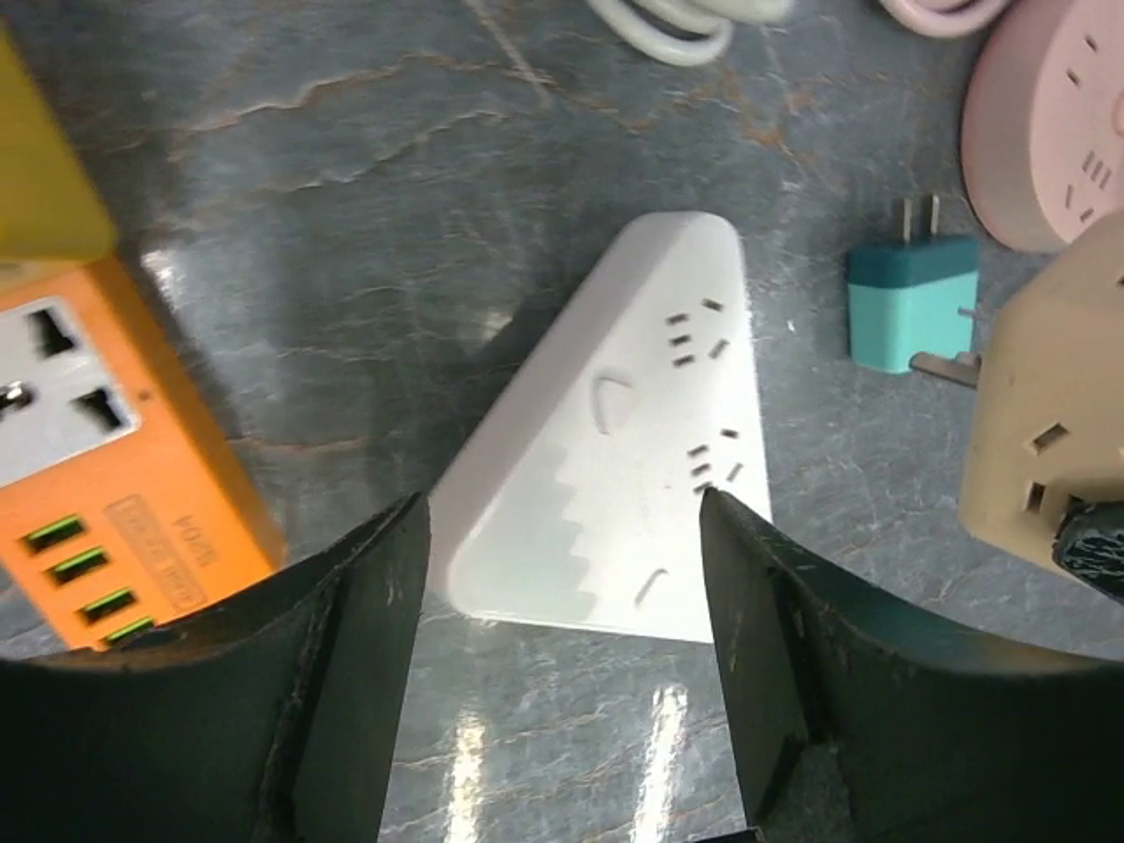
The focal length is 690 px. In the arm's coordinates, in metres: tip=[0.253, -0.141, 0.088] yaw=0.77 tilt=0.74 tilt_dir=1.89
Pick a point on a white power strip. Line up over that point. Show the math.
White power strip: pixel (564, 508)
Going straight down, the gripper lands at: (518, 468)
Error right in the picture ≈ 0.013 m
Error up in the picture ≈ -0.013 m
Picture right, in the arm's axes = (cos(yaw), sin(yaw)) = (cos(0.77), sin(0.77)) = (0.718, 0.696)
Picture up, in the arm's axes = (-sin(yaw), cos(yaw)) = (-0.696, 0.718)
Move = error right · picture right + error up · picture up = 0.013 · (0.718, 0.696) + (-0.013) · (-0.696, 0.718) = (0.018, 0.000) m
New position = tip + move = (0.253, -0.141) + (0.018, 0.000) = (0.271, -0.141) m
Length of the move = √(0.018² + 0.000²) = 0.018 m
Lined up before moving (within 0.02 m)? 0.018 < 0.02, so yes
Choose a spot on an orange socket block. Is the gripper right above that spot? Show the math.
Orange socket block: pixel (143, 527)
Going straight down, the gripper lands at: (518, 468)
Error right in the picture ≈ -0.090 m
Error up in the picture ≈ -0.009 m
Picture right, in the arm's axes = (cos(yaw), sin(yaw)) = (cos(0.77), sin(0.77)) = (0.718, 0.696)
Picture up, in the arm's axes = (-sin(yaw), cos(yaw)) = (-0.696, 0.718)
Move = error right · picture right + error up · picture up = -0.090 · (0.718, 0.696) + (-0.009) · (-0.696, 0.718) = (-0.058, -0.069) m
New position = tip + move = (0.253, -0.141) + (-0.058, -0.069) = (0.195, -0.210) m
Length of the move = √((-0.058)² + (-0.069)²) = 0.090 m
Lined up (within 0.02 m)? 0.090 ≥ 0.02, so no
